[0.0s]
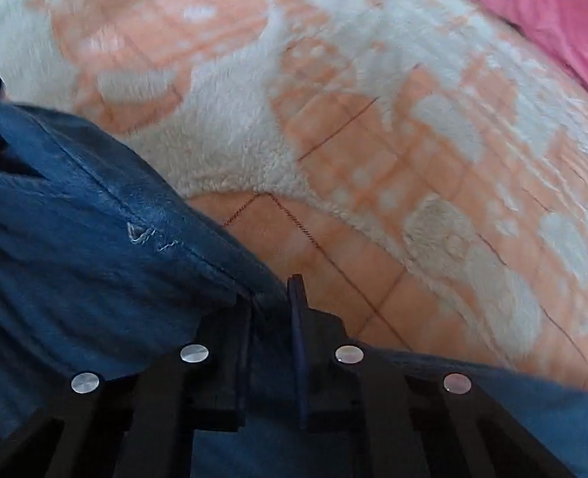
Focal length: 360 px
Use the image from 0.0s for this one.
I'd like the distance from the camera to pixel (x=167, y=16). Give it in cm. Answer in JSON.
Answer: {"estimate_cm": 21.1}
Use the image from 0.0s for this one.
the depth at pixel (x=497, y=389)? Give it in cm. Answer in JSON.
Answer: {"estimate_cm": 13.8}
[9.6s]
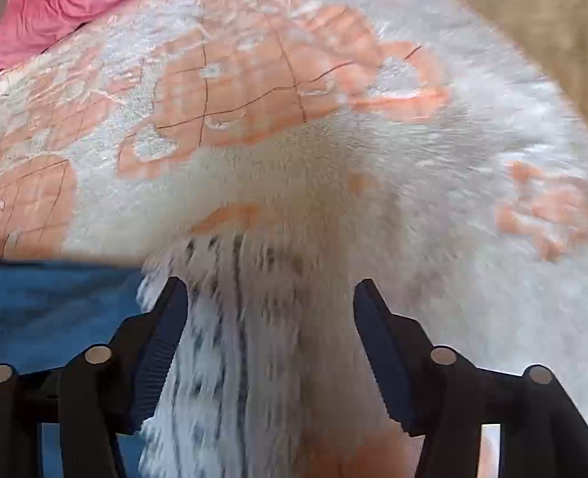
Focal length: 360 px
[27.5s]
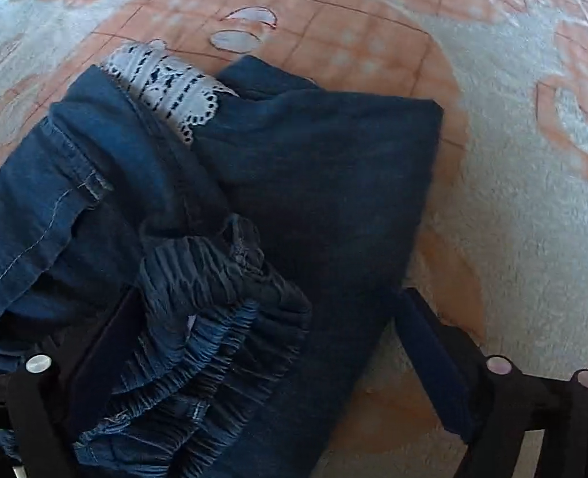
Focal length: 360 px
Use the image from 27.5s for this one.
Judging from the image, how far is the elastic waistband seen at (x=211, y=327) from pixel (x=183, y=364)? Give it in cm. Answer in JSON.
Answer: {"estimate_cm": 1.7}
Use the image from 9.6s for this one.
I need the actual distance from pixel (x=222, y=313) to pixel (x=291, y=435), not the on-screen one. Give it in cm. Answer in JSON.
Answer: {"estimate_cm": 5.4}
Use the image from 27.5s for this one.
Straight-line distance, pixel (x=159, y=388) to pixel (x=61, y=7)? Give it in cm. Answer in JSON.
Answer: {"estimate_cm": 38.1}
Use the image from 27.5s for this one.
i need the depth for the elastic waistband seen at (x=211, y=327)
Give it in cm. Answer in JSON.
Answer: {"estimate_cm": 10.1}
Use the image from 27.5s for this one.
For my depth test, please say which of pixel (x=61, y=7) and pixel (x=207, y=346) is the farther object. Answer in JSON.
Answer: {"estimate": "pixel (x=61, y=7)"}
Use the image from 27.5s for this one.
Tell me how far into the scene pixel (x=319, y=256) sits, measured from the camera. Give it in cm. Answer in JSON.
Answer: {"estimate_cm": 12.0}
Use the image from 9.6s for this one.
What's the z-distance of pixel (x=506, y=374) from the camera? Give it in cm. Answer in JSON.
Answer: {"estimate_cm": 7.6}
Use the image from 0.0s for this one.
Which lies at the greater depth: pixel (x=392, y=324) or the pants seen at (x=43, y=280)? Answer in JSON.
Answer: {"estimate": "pixel (x=392, y=324)"}
